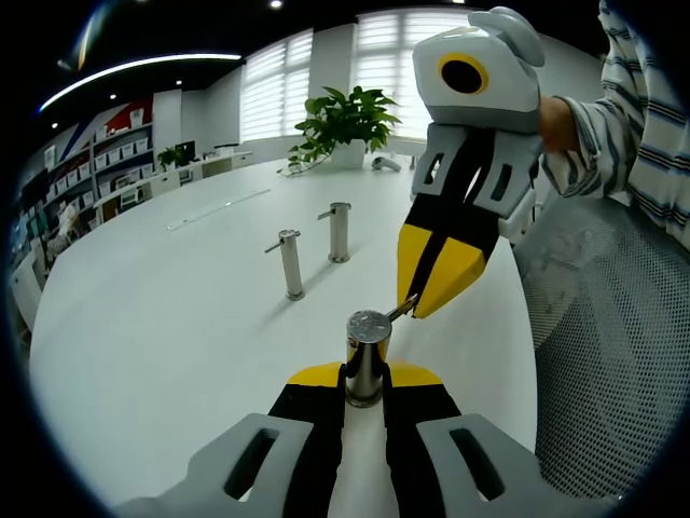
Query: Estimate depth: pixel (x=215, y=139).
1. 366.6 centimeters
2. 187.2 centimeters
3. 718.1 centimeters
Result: 1.
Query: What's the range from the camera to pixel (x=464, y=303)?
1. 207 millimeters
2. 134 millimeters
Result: 1.
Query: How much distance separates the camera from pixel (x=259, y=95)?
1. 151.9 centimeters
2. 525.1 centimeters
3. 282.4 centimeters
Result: 3.
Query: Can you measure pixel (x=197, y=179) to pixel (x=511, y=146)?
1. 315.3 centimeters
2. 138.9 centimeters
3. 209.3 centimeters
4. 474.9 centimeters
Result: 4.
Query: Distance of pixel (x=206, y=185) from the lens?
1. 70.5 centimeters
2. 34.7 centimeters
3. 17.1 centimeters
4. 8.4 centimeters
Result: 1.
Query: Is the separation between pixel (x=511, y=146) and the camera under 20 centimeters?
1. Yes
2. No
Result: 1.
